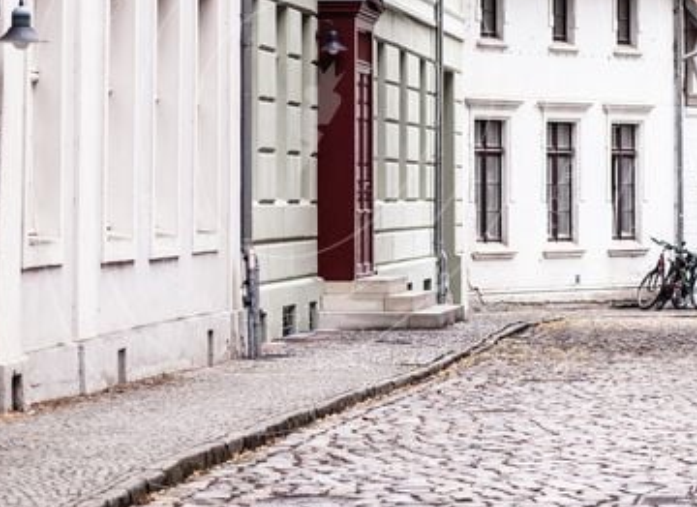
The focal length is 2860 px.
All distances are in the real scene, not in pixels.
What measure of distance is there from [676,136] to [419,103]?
41.6 feet

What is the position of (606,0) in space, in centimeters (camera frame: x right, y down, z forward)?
(428, -418, 4723)

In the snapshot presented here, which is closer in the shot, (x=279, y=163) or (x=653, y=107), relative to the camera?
(x=279, y=163)

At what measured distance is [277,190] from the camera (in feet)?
88.5

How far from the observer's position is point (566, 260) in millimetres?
42495

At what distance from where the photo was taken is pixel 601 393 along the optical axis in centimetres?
2125

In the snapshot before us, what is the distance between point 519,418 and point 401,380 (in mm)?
3409

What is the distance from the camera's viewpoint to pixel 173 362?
21926 millimetres

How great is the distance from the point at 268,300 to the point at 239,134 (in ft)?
9.20

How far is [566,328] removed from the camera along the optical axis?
33286 mm

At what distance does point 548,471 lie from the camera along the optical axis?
14816 mm

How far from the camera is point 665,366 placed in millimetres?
25054

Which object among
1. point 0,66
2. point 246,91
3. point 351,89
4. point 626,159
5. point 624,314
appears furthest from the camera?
point 626,159

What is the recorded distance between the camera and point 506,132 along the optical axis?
1752 inches

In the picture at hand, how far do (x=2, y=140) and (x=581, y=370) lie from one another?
8488 millimetres

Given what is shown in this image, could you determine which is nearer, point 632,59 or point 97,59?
point 97,59

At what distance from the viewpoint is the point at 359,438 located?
1690 cm

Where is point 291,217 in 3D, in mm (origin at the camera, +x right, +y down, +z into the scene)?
(-554, -347, 27700)

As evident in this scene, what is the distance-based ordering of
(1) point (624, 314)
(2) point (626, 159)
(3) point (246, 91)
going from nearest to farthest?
(3) point (246, 91) < (1) point (624, 314) < (2) point (626, 159)

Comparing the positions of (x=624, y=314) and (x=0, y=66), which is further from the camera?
(x=624, y=314)

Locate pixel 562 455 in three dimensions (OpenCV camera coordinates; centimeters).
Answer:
(118, 111, 1575)

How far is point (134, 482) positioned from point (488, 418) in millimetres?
5663

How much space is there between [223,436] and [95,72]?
4.29m
